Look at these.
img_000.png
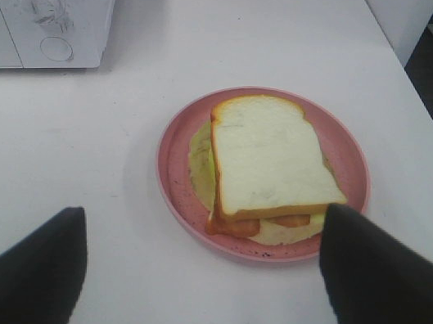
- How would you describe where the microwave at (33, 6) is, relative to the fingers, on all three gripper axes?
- You'd move 6.7in left, 1.5in up and 13.6in forward.
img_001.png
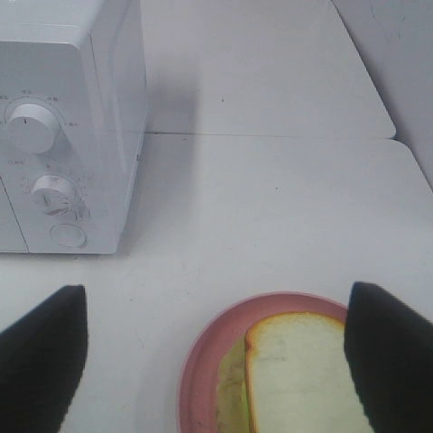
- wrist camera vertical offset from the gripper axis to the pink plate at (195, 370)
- Should be 8.2in down.
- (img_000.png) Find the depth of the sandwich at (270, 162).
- Looks like 14.8in.
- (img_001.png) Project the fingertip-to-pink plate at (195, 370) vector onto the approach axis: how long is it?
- 8.5in along the approach axis.
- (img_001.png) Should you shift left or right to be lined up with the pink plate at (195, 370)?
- Confirmed: left.
